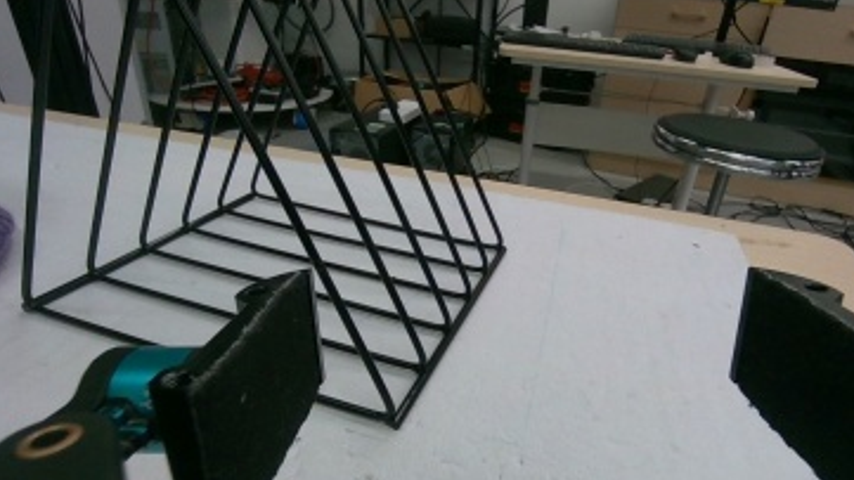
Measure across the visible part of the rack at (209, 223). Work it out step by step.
Actual size ≈ 22.5 cm
Opposite edges: (33, 113), (501, 258)
Size in the image = √((501 − 33)² + (258 − 113)²) = 490 px
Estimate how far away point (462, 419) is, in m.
0.203
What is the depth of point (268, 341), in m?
0.077
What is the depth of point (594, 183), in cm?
241.8
